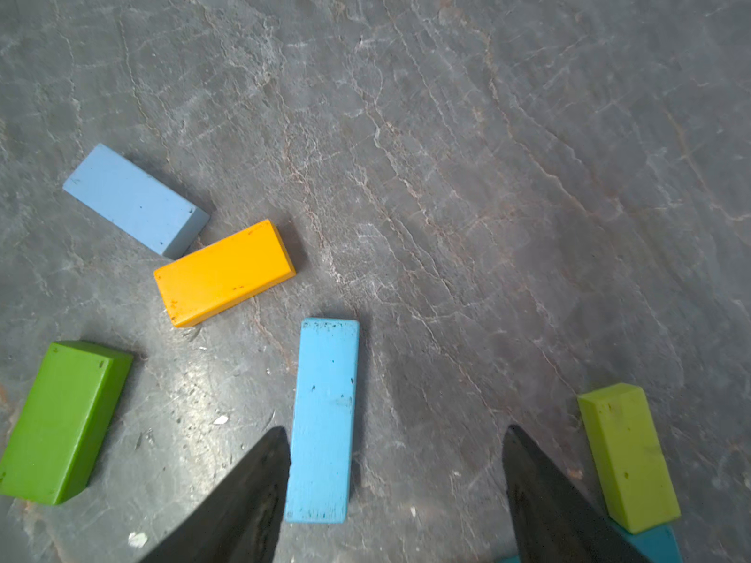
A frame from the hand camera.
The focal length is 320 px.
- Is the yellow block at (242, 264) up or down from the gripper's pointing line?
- Up.
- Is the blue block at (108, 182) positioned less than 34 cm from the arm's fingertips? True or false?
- True.
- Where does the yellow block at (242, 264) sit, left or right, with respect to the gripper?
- Left.
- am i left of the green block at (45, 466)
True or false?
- False.
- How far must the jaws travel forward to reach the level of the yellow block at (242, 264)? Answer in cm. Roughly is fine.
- 8 cm.
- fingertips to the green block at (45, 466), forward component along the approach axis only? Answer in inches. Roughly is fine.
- 1 in.
